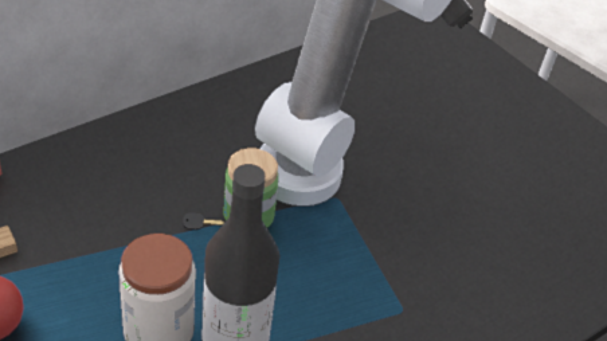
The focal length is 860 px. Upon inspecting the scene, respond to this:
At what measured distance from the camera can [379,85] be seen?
4.547 ft

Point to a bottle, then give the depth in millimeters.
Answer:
[239, 285], 841 millimeters

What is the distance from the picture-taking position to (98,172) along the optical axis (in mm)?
1184

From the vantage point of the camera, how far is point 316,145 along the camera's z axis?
1099 mm

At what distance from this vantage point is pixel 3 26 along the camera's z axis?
1360mm

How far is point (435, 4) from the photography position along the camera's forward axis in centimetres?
106.1

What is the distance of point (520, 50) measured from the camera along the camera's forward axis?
254.4 centimetres
